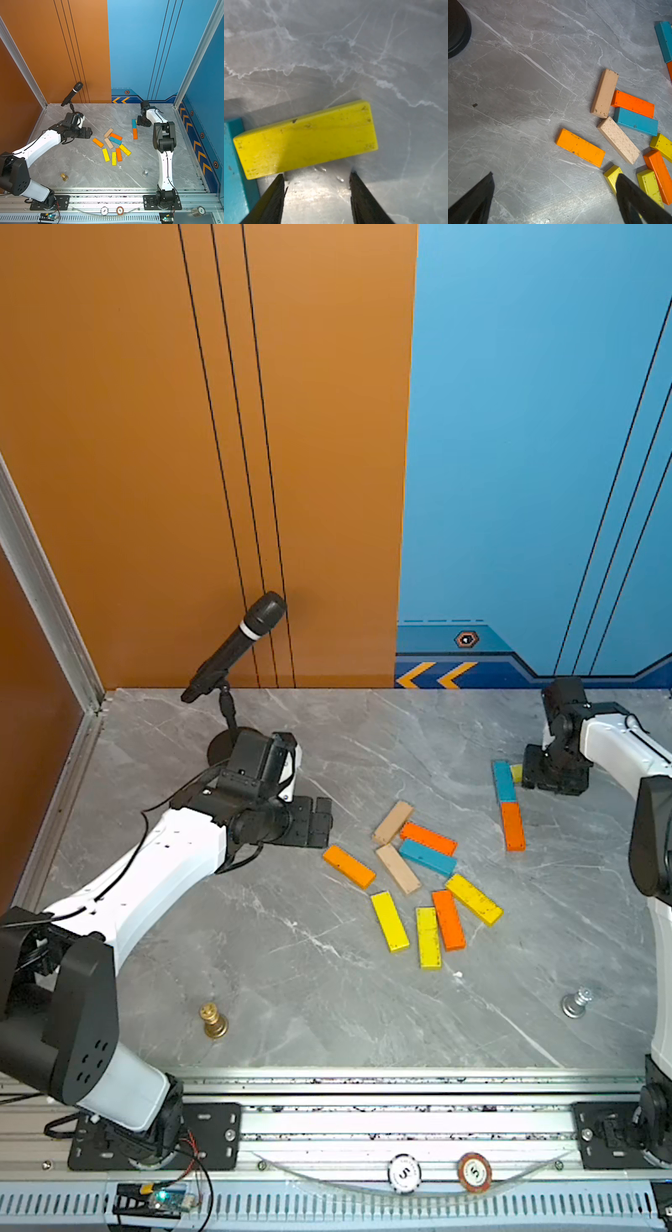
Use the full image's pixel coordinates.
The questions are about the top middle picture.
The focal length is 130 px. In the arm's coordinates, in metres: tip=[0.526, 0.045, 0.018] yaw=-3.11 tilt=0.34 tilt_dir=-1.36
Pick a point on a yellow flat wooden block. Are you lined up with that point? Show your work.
Yellow flat wooden block: pixel (305, 139)
Where the gripper would land: (318, 177)
Error right in the image ≈ -0.008 m
Error up in the image ≈ 0.034 m
Image right, in the arm's axes = (cos(yaw), sin(yaw)) = (cos(-3.11), sin(-3.11)) = (-1.000, -0.032)
Image up, in the arm's axes = (-sin(yaw), cos(yaw)) = (0.032, -1.000)
Move = error right × image right + error up × image up = -0.008 × (-1.000, -0.032) + 0.034 × (0.032, -1.000) = (0.009, -0.034) m
New position = tip + move = (0.526, 0.045) + (0.009, -0.034) = (0.535, 0.011) m
Distance to move = √(0.009² + (-0.034)²) = 0.035 m
Lined up (within 0.02 m)? 0.035 ≥ 0.02, so no
